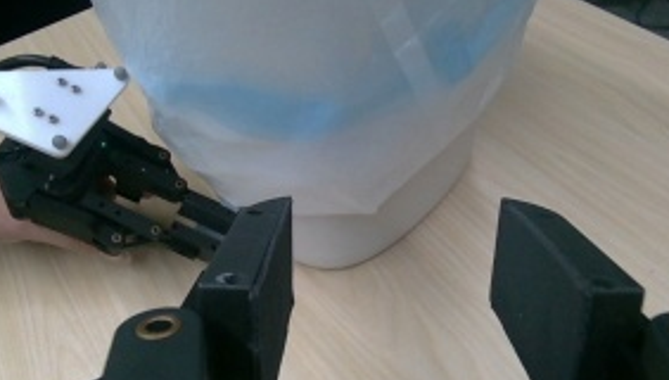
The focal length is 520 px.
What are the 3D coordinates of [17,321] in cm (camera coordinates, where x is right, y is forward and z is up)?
(-21.0, 34.1, -8.7)

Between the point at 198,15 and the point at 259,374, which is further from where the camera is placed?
the point at 198,15

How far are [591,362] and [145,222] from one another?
11.04 inches

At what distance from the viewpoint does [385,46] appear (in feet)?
0.642

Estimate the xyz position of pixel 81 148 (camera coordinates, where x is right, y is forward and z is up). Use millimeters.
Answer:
(-143, 294, 23)

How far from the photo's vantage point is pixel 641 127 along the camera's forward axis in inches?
15.24

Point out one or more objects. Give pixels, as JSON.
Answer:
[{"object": "clear plastic bag", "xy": [316, 22]}]

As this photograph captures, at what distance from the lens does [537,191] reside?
0.360 metres

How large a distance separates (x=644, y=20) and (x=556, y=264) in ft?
5.990

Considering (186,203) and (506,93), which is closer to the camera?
(186,203)

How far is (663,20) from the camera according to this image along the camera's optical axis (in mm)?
1553

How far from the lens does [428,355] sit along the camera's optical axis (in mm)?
295

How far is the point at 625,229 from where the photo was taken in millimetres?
332

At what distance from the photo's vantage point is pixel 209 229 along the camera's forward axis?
336 millimetres

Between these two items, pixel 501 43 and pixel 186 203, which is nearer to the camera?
pixel 501 43

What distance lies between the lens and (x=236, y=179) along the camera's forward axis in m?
0.257

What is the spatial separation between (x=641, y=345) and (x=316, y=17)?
0.146m

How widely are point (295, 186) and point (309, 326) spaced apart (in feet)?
0.360
